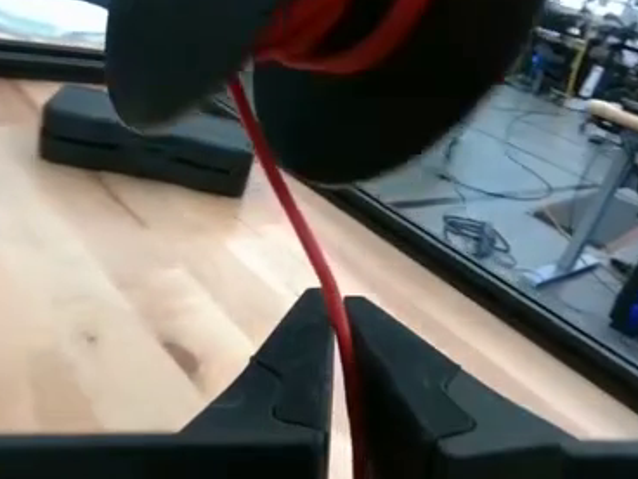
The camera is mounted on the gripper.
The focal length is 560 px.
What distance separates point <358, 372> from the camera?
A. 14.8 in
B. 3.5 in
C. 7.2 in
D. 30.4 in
B. 3.5 in
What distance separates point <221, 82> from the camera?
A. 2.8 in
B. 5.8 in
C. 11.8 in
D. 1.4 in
A. 2.8 in
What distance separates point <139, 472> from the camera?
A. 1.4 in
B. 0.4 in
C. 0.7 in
A. 1.4 in
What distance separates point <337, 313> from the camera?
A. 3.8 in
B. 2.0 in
A. 3.8 in
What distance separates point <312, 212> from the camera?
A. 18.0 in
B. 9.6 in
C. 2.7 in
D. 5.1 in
A. 18.0 in
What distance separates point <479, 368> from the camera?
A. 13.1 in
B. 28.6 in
A. 13.1 in
